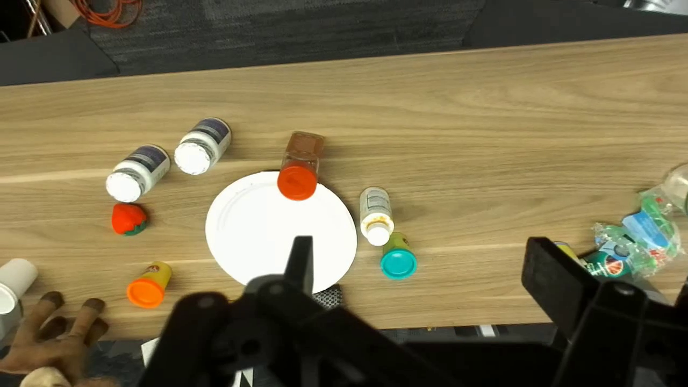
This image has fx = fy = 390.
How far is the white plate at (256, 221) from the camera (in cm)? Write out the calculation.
True size ≈ 21.6 cm
Edge pixels: (206, 222), (356, 238)
Apparent size = √((356 − 206)² + (238 − 222)²) = 151 px
Distance from the camera = focal length × true size / apparent size = 390 × 21.6 / 151 = 55.8 cm
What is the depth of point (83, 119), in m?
0.510
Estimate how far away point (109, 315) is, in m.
0.684
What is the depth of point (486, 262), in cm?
60.9
